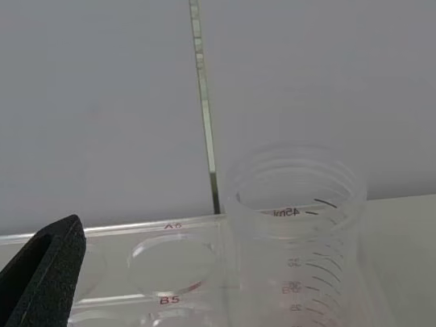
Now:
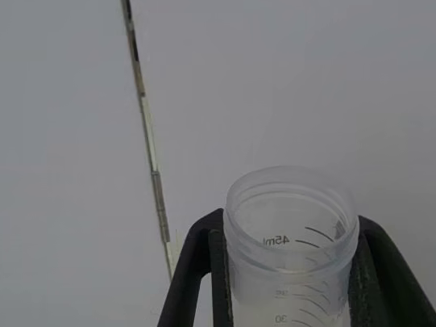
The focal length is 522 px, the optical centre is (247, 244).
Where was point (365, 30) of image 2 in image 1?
out of view
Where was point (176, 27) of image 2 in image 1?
out of view
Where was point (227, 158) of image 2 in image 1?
out of view
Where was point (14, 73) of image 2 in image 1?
out of view
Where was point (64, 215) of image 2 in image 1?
out of view
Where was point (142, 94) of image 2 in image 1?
out of view
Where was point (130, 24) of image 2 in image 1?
out of view
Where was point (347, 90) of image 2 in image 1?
out of view
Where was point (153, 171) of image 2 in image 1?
out of view
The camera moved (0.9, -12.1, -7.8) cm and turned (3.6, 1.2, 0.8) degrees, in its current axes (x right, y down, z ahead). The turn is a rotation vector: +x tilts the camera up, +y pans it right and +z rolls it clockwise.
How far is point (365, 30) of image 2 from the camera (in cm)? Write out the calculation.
In image 1: out of view, so can't triangulate
Estimated depth ~ 24.6 cm
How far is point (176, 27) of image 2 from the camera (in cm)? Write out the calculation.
In image 1: out of view, so can't triangulate
Estimated depth ~ 23.4 cm
